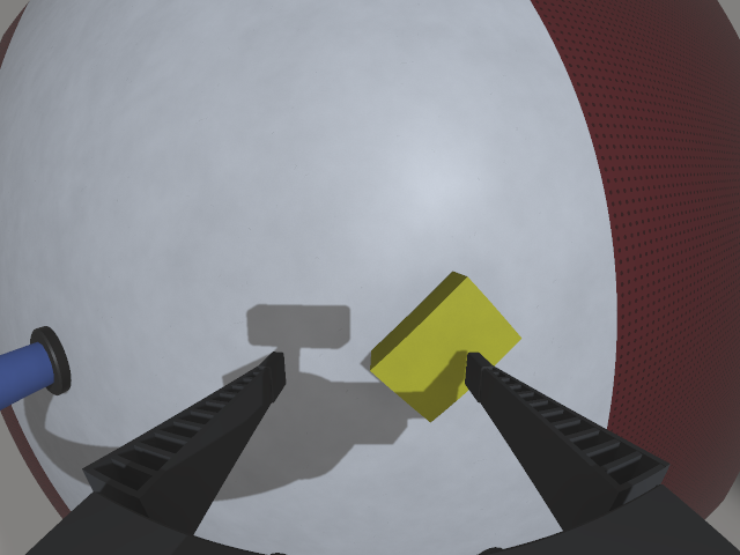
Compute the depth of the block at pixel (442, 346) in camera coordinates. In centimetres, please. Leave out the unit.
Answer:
16.8
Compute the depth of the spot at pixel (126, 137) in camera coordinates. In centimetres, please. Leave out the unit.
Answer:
19.2
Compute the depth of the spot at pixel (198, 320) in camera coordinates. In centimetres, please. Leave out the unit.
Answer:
20.7
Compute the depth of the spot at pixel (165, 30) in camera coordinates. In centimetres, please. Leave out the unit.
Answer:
17.8
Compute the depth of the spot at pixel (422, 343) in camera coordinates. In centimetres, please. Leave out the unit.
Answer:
16.8
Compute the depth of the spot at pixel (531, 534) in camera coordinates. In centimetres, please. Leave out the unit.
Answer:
22.9
